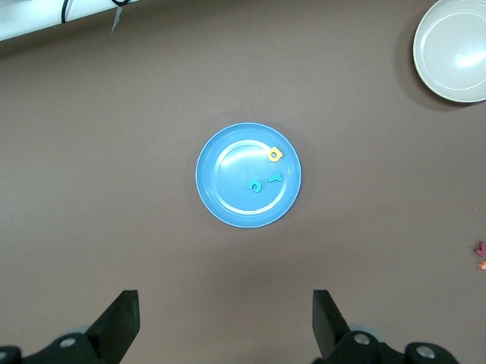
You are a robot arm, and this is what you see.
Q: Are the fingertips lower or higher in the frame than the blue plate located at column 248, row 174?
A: Lower
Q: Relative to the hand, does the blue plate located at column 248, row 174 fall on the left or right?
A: Right
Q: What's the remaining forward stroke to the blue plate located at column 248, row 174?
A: 40.8 cm
